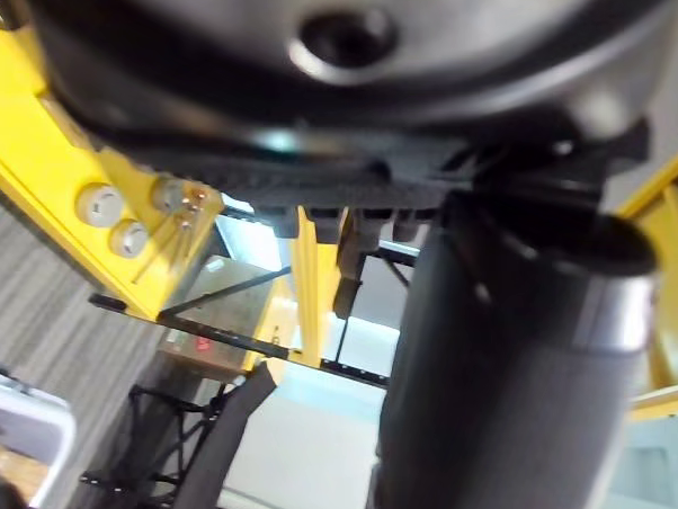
> How far into the scene is the surface at 34,485, counting from the camera? Tell me briefly.
Depth: 0.325 m.
> the surface at 28,104 or the surface at 6,271 nearer to camera
Tell me briefly.
The surface at 28,104, it seems.
> Is the surface at 543,448 nearer the camera than the surface at 86,329 is? (Y/N)
Y
> Camera-to-surface at 276,126 range? Tell me briefly.
About 0.054 m.
> What distance separates the surface at 86,329 from the surface at 276,126? Tell me briefly.
Close to 1.478 m.
> Depth reading at the surface at 37,270? Tell me briefly.
It's roughly 0.963 m from the lens.
